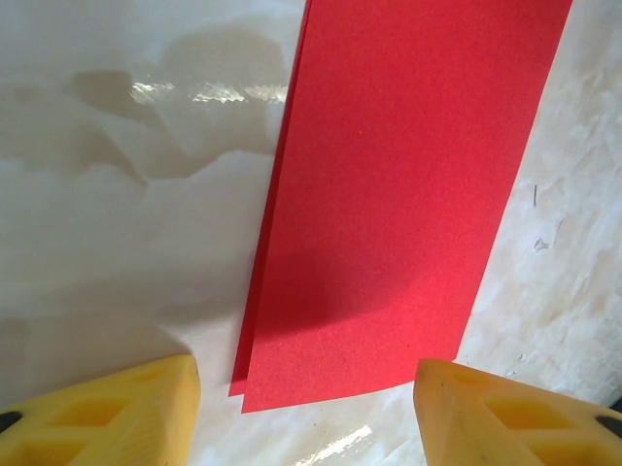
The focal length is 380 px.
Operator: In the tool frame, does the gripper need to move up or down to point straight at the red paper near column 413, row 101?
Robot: up
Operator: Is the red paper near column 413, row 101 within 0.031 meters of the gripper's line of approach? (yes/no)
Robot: no
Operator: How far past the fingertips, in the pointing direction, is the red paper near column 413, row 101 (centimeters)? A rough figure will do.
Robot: 4 centimeters
